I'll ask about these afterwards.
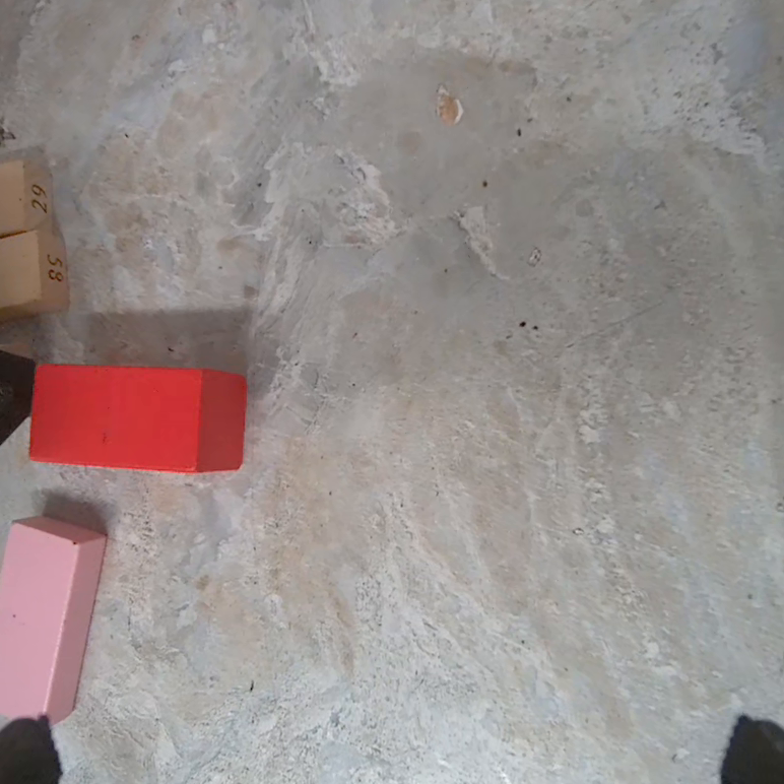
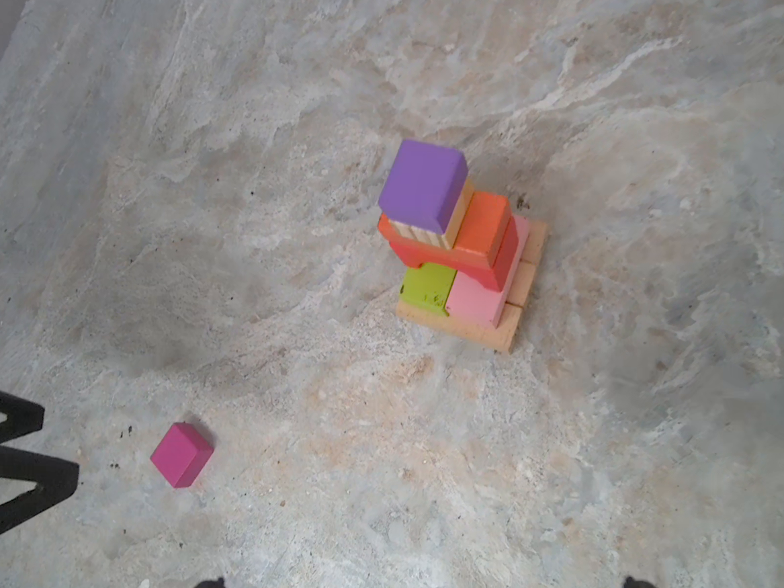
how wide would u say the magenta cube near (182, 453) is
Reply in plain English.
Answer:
The magenta cube near (182, 453) is roughly 0.034 m across.
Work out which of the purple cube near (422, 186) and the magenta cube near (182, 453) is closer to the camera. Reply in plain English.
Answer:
The nearer to the camera, of the purple cube near (422, 186) and the magenta cube near (182, 453), is the purple cube.
